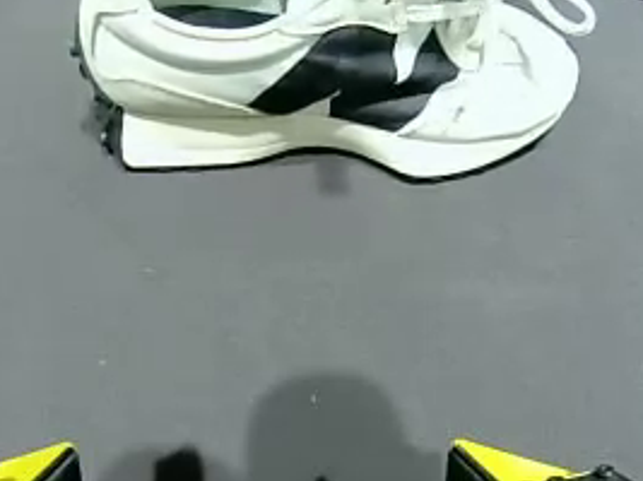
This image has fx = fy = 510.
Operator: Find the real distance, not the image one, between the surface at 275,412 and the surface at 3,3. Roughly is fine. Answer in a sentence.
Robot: The 3D distance between the surface at 275,412 and the surface at 3,3 comes to 360 mm.
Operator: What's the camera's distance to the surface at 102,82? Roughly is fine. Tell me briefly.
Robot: The surface at 102,82 sits 216 mm from the camera.
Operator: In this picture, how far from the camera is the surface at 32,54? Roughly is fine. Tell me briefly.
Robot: The surface at 32,54 is at a depth of 290 mm.
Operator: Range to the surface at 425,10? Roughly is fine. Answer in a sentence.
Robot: Relative to the camera, the surface at 425,10 sits at a depth of 221 mm.
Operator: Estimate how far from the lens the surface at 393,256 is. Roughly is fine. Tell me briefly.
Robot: The depth of the surface at 393,256 is 262 mm.
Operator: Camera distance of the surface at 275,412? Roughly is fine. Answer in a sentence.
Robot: Seen from the camera, the surface at 275,412 lies at a depth of 219 mm.
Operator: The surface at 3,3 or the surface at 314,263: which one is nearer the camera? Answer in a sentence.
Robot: Comparing the surface at 3,3 with the surface at 314,263, the nearer to the camera is the surface at 314,263.
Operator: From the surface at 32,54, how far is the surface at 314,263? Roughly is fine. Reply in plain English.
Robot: Straight-line distance, the surface at 32,54 to the surface at 314,263: 238 mm.
